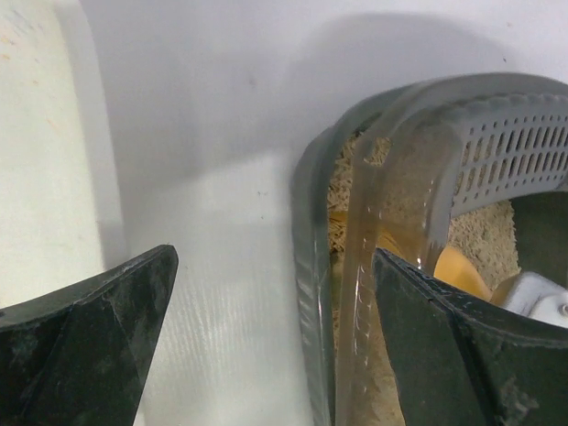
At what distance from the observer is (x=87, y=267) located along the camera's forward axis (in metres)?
0.198

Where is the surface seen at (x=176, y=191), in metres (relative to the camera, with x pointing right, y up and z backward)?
(-0.064, 0.013, -0.214)

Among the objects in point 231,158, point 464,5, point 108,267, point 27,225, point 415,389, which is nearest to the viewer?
point 415,389

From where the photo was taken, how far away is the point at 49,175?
183 mm

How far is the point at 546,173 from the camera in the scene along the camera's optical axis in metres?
0.249

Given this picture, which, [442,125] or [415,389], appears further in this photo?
[442,125]

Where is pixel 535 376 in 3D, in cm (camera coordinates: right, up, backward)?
(3.9, -2.6, -5.5)

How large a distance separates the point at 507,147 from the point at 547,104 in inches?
1.84

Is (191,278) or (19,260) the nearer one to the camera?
(19,260)

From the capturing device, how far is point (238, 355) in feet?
0.819

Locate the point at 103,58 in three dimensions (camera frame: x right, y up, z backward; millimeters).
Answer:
(-95, 81, -187)

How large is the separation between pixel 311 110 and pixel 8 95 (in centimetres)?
16.9

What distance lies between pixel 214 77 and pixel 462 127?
14.6 cm

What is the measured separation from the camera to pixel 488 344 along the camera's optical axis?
0.217 feet

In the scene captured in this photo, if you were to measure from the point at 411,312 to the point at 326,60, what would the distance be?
0.193 meters

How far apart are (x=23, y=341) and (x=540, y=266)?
375 mm

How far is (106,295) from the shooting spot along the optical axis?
9.6 cm

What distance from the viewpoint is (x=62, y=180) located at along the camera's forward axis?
0.186 metres

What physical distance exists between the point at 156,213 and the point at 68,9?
11.2cm

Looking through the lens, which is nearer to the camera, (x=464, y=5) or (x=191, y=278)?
(x=191, y=278)

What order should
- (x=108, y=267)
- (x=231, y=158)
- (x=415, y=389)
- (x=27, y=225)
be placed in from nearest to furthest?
(x=415, y=389) → (x=27, y=225) → (x=108, y=267) → (x=231, y=158)

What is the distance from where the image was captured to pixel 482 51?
0.306 meters

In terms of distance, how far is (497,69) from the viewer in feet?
1.042
